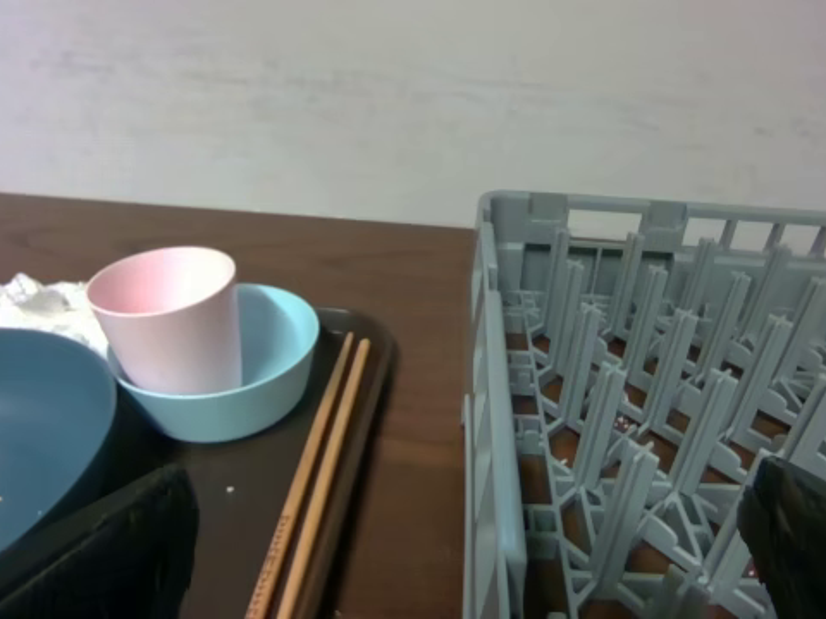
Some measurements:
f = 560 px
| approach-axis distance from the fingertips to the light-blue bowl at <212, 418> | 18 cm |
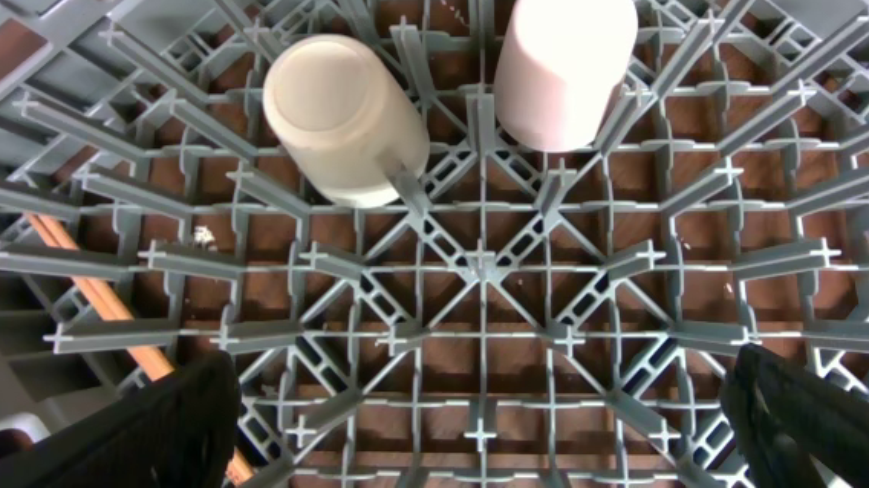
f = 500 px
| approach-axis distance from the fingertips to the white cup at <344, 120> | 14 cm |
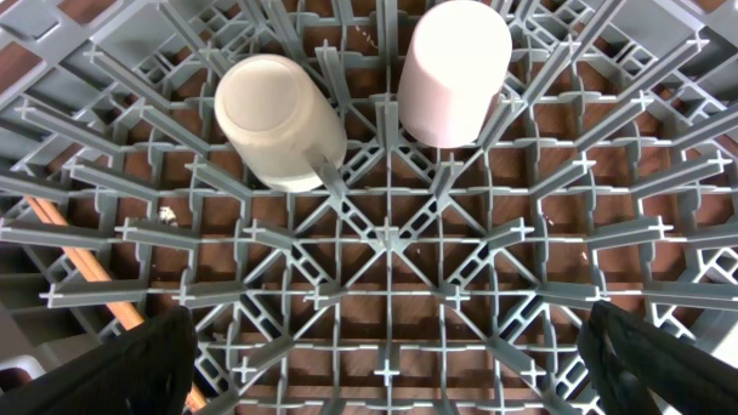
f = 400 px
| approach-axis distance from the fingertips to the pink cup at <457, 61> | 17 cm |
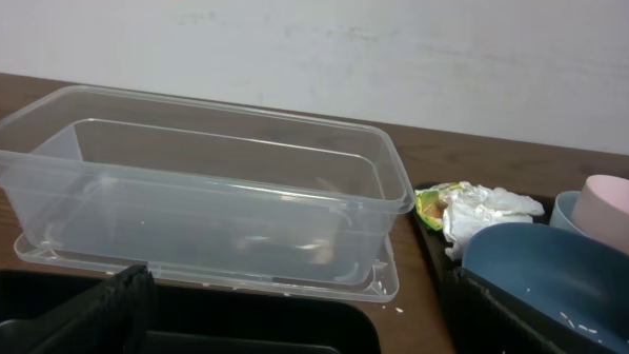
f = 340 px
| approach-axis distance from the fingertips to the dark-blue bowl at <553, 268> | 18 cm |
